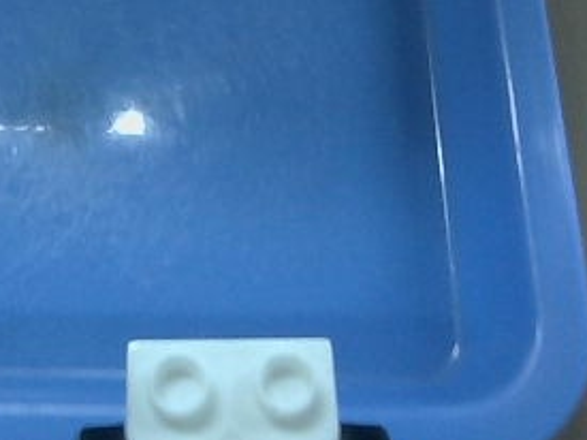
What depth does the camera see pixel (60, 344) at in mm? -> 265 mm
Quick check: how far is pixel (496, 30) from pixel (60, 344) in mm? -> 146 mm
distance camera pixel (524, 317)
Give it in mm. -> 253 mm
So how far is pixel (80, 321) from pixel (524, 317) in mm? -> 114 mm
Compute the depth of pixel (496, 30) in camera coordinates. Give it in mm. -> 277 mm
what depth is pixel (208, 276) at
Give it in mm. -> 275 mm
